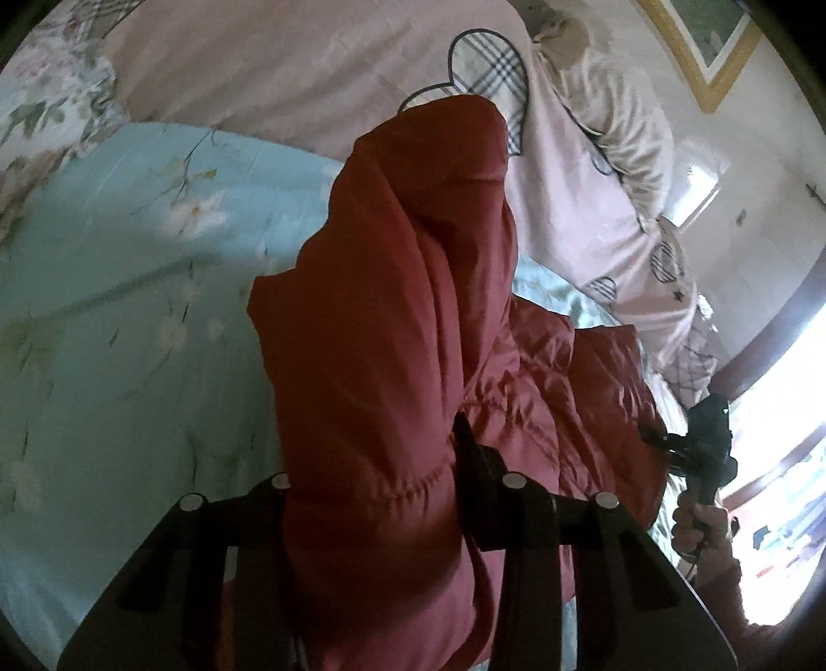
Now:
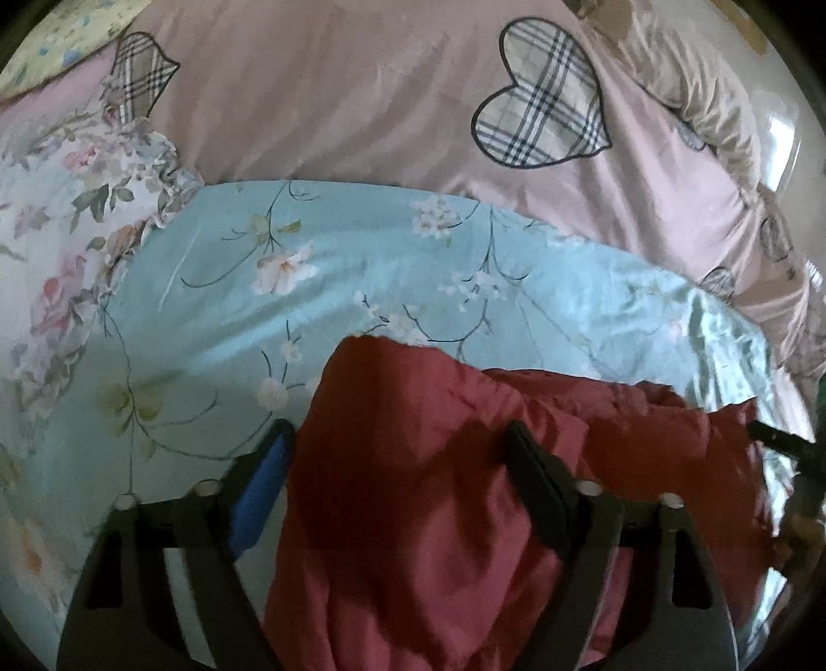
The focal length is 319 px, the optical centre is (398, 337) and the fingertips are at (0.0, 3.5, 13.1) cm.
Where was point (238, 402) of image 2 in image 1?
[138, 339]
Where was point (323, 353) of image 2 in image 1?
[224, 298]
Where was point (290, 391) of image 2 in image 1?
[190, 332]
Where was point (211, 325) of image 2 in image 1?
[118, 259]
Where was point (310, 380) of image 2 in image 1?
[210, 322]
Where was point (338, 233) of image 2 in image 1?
[251, 187]
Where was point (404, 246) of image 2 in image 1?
[310, 208]
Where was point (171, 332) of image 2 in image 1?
[77, 263]
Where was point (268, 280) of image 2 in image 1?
[178, 221]
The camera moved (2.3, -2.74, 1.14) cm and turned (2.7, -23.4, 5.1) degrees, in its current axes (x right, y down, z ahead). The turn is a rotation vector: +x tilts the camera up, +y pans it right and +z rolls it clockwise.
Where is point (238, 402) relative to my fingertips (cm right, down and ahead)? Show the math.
Same point in image 1: (138, 339)
Lens distortion: too large to triangulate
Estimated depth ~ 23.6 cm
Right of the camera ~ -13.2 cm
Down from the camera ~ 5.4 cm
From the fingertips = (right, down, depth) - fingertips = (-13.2, 5.4, 23.6) - (0.0, 3.5, 13.1) = (-13.2, 1.9, 10.5) cm
If I closed now, would that point be between the fingertips? no
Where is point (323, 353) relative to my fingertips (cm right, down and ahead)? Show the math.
Same point in image 1: (224, 298)
Lens distortion: too large to triangulate
Estimated depth ~ 28.0 cm
Right of the camera = (x - centre x) * depth / focal length = (323 - 398) * 28.0 / 319 = -6.6 cm
Down from the camera = (y - centre y) * depth / focal length = (353 - 337) * 28.0 / 319 = 1.4 cm
From the fingertips = (right, down, depth) - fingertips = (-6.6, 1.4, 28.0) - (0.0, 3.5, 13.1) = (-6.6, -2.1, 14.9) cm
If I closed now, would that point be between the fingertips? no
